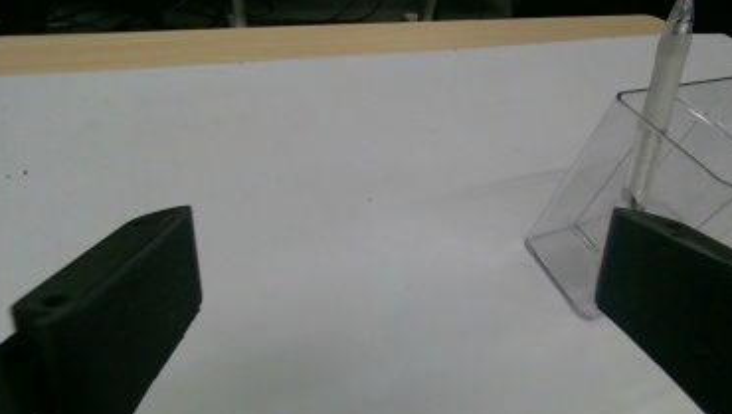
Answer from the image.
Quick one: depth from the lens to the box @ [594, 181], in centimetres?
21.8cm
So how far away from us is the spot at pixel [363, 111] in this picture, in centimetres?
32.7cm
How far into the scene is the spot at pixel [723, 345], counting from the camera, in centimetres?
6.9cm
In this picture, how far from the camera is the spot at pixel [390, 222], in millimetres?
257mm
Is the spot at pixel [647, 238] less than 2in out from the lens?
No
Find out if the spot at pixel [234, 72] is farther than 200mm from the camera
Yes
